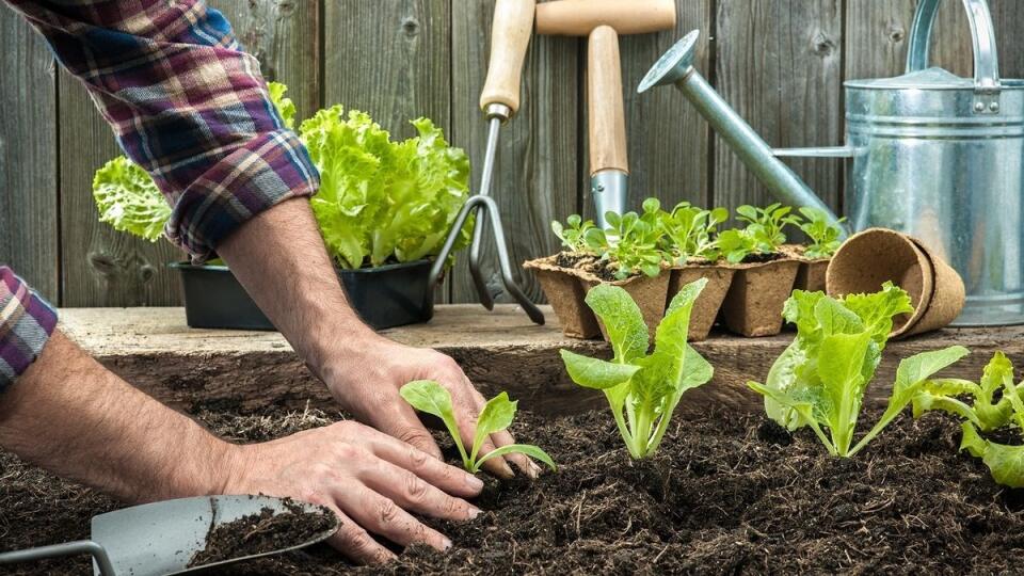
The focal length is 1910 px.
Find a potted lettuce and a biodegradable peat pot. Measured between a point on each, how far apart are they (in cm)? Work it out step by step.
Potted lettuce: pixel (384, 208), depth: about 169.4 cm
Biodegradable peat pot: pixel (902, 272), depth: about 161.8 cm
Difference in the image plane: about 44.8 cm
Depth difference = 169.4 - 161.8 = 7.6 cm
Total distance = sqrt(difference in the image plane^2 + depth difference^2) = sqrt(44.8^2 + 7.6^2) = 45.4 cm
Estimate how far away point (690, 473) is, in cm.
125.6
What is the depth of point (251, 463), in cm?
120.4
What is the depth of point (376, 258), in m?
1.705
